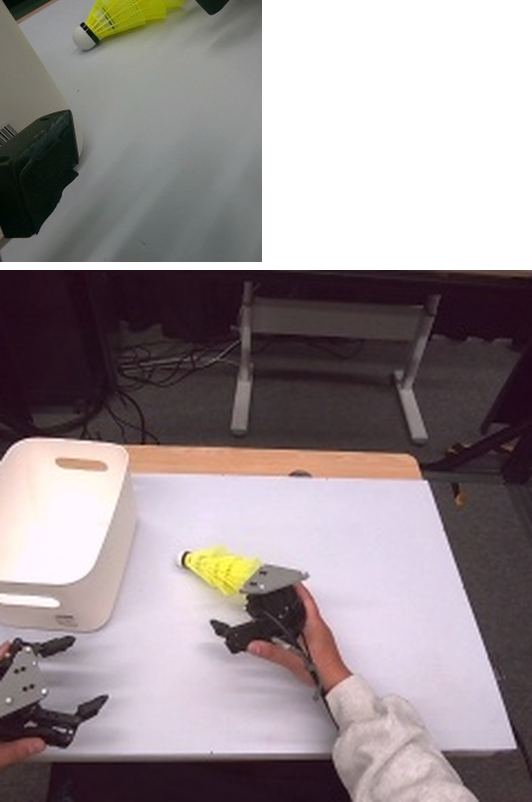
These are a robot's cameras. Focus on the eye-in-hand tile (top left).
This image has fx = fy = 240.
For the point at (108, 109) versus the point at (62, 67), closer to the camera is the point at (108, 109).
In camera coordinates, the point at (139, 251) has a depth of 4.8 in.
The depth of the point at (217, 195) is 5.0 in.
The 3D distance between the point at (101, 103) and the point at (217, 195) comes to 5.1 in.
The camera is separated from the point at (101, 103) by 8.5 in.
